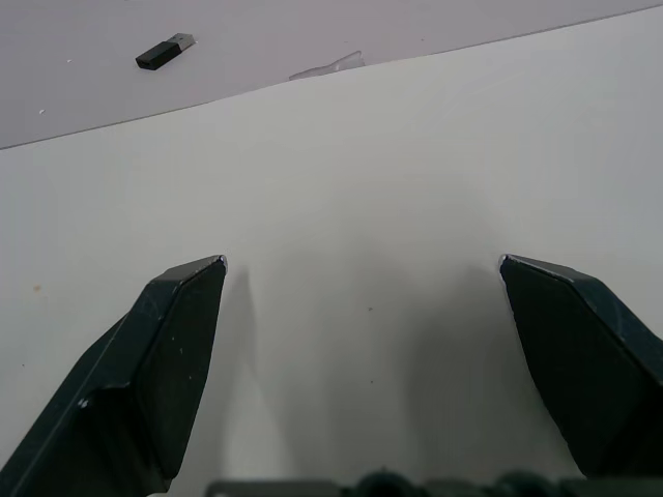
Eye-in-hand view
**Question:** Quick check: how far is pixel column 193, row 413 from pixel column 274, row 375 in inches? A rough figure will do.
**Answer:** 1 inch

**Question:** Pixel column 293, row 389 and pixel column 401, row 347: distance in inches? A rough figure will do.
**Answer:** 1 inch

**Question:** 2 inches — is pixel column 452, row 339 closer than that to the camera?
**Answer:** no

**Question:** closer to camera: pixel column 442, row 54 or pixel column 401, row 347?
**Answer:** pixel column 401, row 347

